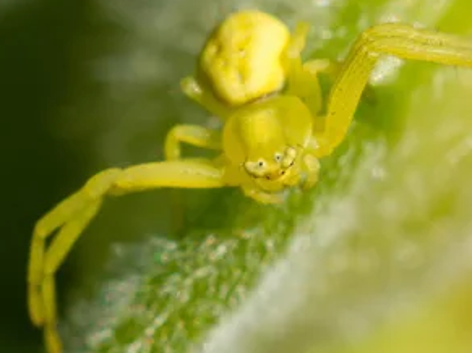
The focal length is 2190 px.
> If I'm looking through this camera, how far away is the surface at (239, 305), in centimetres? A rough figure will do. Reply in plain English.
The surface at (239, 305) sits 5 centimetres from the camera.
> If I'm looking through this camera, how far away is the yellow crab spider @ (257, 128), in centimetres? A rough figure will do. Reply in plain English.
The yellow crab spider @ (257, 128) sits 6 centimetres from the camera.
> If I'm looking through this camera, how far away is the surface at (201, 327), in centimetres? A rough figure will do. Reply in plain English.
The surface at (201, 327) sits 5 centimetres from the camera.
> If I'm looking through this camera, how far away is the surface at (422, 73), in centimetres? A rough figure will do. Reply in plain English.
The surface at (422, 73) sits 6 centimetres from the camera.
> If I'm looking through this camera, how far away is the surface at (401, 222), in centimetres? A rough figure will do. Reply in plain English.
The surface at (401, 222) sits 6 centimetres from the camera.
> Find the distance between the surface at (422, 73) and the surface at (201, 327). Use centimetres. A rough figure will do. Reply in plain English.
Straight-line distance, the surface at (422, 73) to the surface at (201, 327): 1 centimetre.
